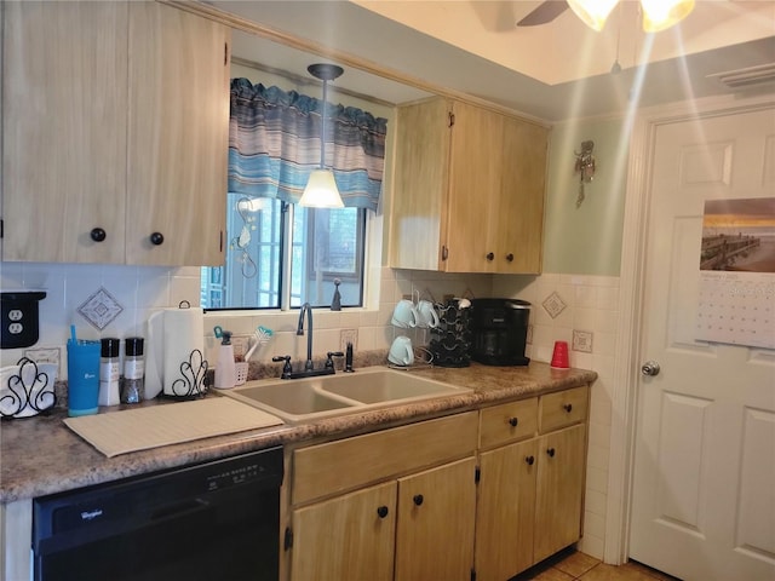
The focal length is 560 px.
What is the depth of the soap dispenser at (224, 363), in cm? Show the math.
Endpoints: (225, 330), (224, 389)
Physical size ≈ 22.1 cm
Apparent size = sqrt((225 - 224)^2 + (389 - 330)^2) = 59 px
Depth = focal length * physical size / apparent size = 560 * 22.1 / 59 = 209.8 cm
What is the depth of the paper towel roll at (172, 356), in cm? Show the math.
Endpoints: (183, 301), (182, 397)
Physical size ≈ 32.7 cm
Apparent size = sqrt((183 - 182)^2 + (397 - 301)^2) = 96 px
Depth = focal length * physical size / apparent size = 560 * 32.7 / 96 = 190.8 cm
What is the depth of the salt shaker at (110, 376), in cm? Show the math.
Endpoints: (110, 337), (109, 406)
Physical size ≈ 22.2 cm
Apparent size = sqrt((110 - 109)^2 + (406 - 337)^2) = 69 px
Depth = focal length * physical size / apparent size = 560 * 22.2 / 69 = 180.2 cm
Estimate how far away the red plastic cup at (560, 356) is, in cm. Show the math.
Endpoints: (560, 340), (560, 369)
Physical size ≈ 14.9 cm
Apparent size = 369 - 340 = 29 px
Depth = focal length * physical size / apparent size = 560 * 14.9 / 29 = 287.7 cm
